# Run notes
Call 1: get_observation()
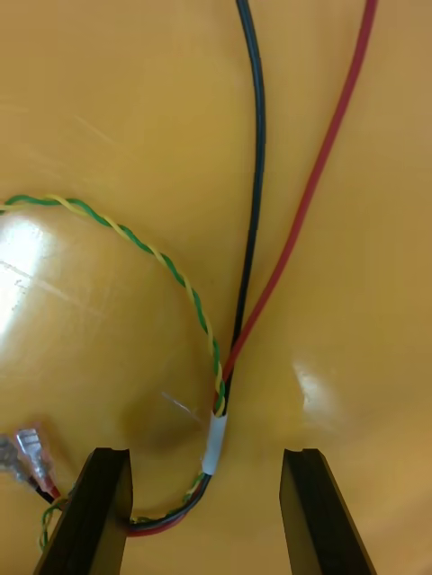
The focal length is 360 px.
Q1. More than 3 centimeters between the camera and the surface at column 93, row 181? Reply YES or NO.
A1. YES

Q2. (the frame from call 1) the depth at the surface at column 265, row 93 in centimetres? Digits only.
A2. 6.8

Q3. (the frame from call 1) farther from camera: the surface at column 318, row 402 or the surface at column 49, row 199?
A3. surface at column 318, row 402

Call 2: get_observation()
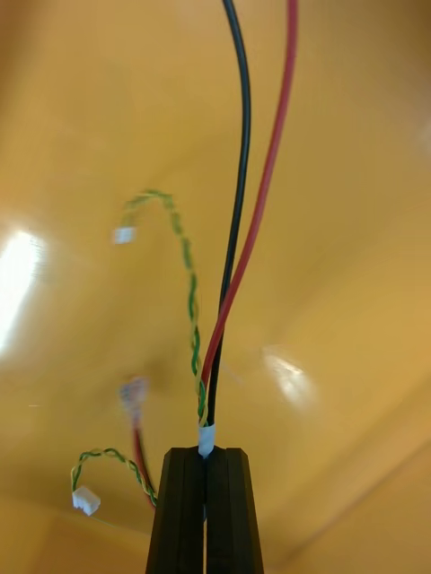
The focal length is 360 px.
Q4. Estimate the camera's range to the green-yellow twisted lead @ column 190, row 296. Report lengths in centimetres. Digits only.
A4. 14.7

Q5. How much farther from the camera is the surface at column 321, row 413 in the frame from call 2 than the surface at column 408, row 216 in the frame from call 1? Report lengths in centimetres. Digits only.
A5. 10.5

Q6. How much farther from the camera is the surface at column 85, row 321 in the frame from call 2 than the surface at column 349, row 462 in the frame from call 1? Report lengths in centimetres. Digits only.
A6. 3.5

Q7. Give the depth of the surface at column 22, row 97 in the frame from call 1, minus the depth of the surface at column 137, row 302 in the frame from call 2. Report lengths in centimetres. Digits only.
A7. -7.9

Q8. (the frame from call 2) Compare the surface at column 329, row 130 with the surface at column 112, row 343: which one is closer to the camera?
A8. surface at column 329, row 130

